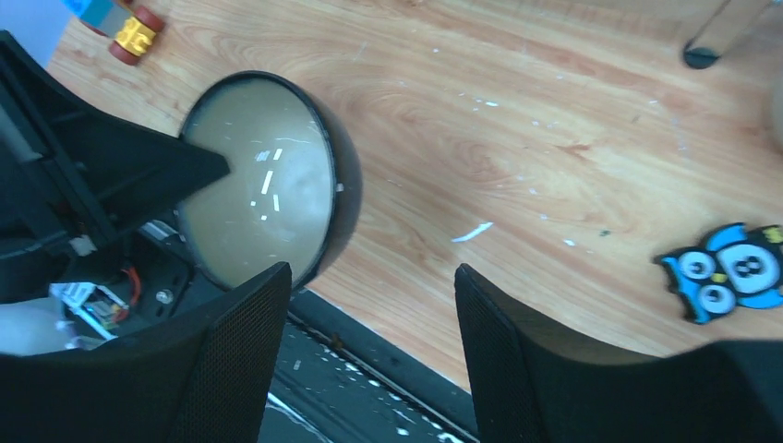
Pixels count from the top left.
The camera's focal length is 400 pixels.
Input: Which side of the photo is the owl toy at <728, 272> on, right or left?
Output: right
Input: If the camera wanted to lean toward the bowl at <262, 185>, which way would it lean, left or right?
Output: left
